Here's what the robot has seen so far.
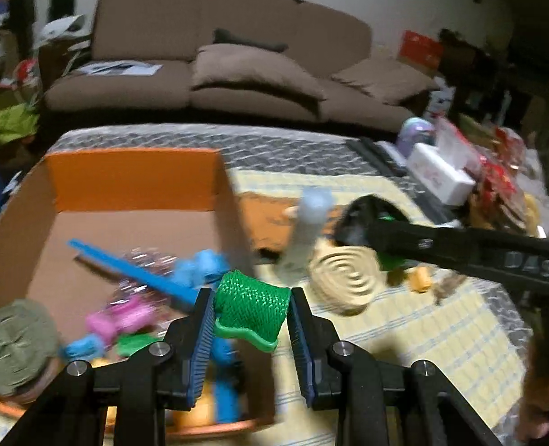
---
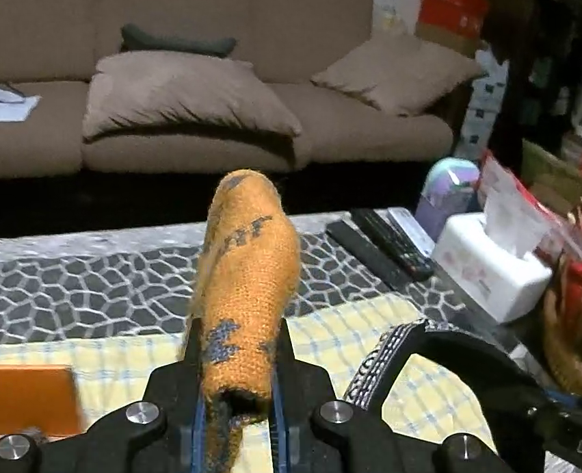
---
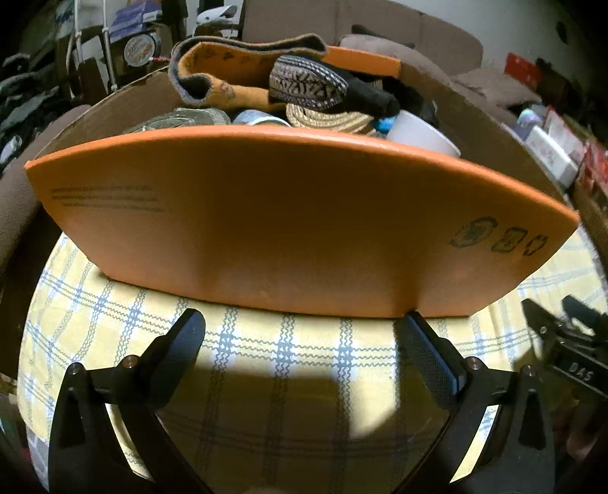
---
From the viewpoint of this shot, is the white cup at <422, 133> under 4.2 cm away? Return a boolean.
False
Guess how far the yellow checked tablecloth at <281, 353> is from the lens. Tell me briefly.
Looks like 10.1 cm.
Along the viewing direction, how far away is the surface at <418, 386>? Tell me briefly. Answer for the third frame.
Around 9.1 cm.
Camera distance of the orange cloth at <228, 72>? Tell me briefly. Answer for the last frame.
Its depth is about 15.7 cm.
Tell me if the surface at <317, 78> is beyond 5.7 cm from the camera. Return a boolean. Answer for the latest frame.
True
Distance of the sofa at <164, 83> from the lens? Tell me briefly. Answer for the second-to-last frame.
The sofa at <164, 83> sits about 91.7 cm away.
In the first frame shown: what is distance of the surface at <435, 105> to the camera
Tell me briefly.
Its depth is about 174.0 cm.
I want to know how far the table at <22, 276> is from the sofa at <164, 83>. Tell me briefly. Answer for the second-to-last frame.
About 62.5 cm.
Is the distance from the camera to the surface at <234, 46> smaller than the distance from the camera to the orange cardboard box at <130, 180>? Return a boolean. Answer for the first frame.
False
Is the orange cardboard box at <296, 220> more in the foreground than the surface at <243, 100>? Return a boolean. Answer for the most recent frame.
True
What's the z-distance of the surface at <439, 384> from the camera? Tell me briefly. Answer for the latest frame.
Maybe 6.4 cm.
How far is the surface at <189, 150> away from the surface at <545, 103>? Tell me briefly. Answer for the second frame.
That's roughly 250.1 cm.
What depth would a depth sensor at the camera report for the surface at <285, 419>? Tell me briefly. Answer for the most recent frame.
I'd estimate 8.2 cm.
